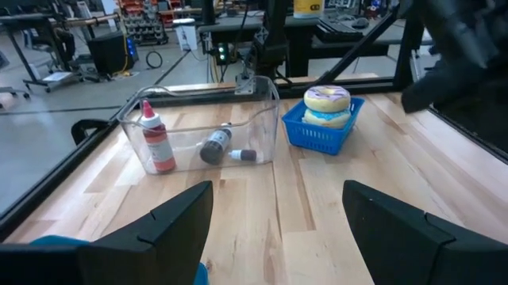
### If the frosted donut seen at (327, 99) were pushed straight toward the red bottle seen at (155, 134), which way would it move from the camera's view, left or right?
left

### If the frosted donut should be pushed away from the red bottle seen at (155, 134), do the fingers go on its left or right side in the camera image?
left

